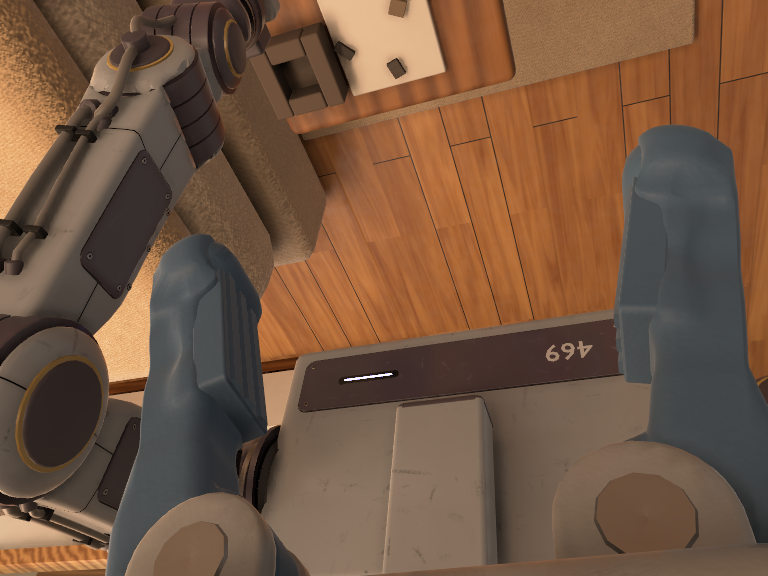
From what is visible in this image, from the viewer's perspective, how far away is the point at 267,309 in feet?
8.557

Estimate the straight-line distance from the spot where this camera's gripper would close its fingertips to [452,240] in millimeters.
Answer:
2160

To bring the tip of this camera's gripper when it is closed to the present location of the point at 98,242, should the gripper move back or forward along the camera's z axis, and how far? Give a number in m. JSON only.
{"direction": "forward", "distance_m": 0.205}

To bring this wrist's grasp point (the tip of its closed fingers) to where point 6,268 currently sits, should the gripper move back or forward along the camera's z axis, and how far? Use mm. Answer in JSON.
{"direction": "forward", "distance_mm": 179}

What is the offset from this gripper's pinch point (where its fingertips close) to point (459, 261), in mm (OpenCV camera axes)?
(272, -87, 2208)

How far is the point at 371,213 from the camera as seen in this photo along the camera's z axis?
87.01 inches

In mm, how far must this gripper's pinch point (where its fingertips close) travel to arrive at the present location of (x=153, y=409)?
58

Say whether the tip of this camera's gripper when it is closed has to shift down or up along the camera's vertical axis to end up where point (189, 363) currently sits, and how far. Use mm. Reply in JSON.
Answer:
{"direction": "down", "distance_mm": 24}

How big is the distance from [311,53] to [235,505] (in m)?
0.971

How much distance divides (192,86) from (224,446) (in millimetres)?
332

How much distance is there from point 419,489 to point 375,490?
0.230 feet

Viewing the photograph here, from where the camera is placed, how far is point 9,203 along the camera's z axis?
1.237 m

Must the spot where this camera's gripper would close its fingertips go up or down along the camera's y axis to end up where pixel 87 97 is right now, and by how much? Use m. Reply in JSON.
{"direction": "up", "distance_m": 0.100}

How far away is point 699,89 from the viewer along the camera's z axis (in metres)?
1.795

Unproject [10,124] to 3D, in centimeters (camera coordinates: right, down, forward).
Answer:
(-65.9, -28.8, 111.0)

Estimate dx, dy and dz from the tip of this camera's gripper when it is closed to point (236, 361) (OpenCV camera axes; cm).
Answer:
(-3.1, 2.3, -2.0)

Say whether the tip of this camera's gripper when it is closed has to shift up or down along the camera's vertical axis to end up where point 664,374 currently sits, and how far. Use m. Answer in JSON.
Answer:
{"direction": "down", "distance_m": 0.022}

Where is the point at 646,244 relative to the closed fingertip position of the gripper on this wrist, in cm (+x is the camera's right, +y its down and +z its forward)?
(3.0, 0.5, -3.3)

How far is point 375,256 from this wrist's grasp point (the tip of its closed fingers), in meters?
2.230

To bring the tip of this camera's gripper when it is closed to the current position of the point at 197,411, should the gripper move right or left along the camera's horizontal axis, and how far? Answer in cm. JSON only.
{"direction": "left", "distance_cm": 3.6}
